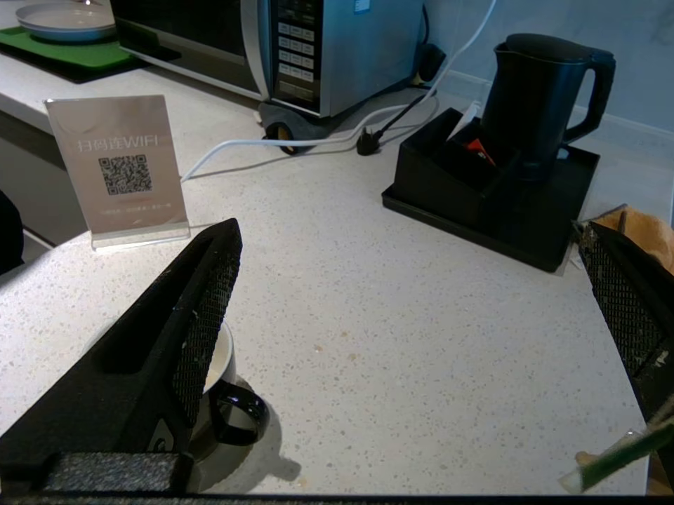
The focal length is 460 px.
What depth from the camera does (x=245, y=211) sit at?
563mm

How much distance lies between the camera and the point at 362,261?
508 millimetres

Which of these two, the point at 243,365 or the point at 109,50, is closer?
the point at 243,365

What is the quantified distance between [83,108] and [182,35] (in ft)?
1.367

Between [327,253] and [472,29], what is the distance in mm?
589

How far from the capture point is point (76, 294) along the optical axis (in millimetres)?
449

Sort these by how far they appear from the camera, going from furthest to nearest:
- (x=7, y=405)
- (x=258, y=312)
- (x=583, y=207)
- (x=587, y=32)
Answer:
(x=587, y=32)
(x=583, y=207)
(x=258, y=312)
(x=7, y=405)

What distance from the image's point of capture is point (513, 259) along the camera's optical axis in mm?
527

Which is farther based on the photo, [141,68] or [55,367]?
[141,68]

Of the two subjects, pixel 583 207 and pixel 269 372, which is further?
pixel 583 207

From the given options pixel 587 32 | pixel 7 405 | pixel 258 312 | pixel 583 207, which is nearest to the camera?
pixel 7 405

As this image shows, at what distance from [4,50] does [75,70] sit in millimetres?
174

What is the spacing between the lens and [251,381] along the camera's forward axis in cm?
38.8

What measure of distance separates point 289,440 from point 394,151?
482mm

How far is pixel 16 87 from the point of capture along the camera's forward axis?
79.2 centimetres

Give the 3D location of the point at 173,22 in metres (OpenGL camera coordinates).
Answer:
(-0.267, 0.379, -0.772)

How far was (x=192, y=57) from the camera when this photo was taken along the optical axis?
31.41 inches

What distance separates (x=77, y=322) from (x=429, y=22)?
78.2 centimetres

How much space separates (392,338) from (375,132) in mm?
370

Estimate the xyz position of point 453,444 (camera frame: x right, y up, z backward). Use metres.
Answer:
(0.093, -0.152, -0.352)

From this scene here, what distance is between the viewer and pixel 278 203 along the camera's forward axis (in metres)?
0.580

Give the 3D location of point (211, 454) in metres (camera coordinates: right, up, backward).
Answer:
(-0.089, -0.144, -0.331)

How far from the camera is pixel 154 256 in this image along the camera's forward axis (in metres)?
0.495
